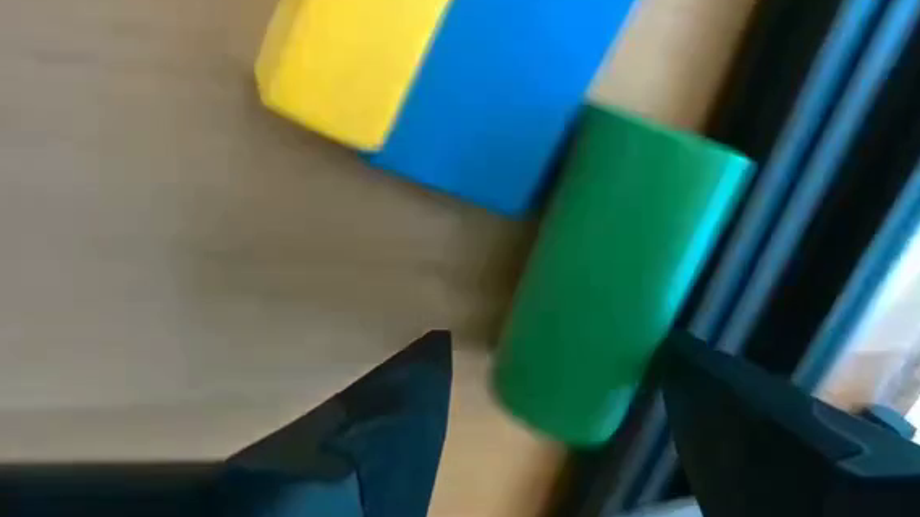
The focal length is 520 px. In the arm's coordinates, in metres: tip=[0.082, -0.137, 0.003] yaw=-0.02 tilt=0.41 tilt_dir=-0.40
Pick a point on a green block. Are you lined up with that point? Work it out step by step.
Green block: pixel (618, 272)
Going straight down, the gripper lands at: (560, 351)
Gap right in the picture ≈ 0.006 m
Gap up in the picture ≈ 0.022 m
Picture right, in the arm's axes = (cos(yaw), sin(yaw)) = (cos(-0.02), sin(-0.02)) = (1.000, -0.020)
Picture up, in the arm's axes = (-sin(yaw), cos(yaw)) = (0.020, 1.000)
Move = gap right × picture right + gap up × picture up = 0.006 × (1.000, -0.020) + 0.022 × (0.020, 1.000) = (0.006, 0.022) m
Target = tip + move = (0.082, -0.137) + (0.006, 0.022) = (0.088, -0.115) m
Distance to move = √(0.006² + 0.022²) = 0.023 m
Lined up (within 0.02 m)? 0.023 ≥ 0.02, so no
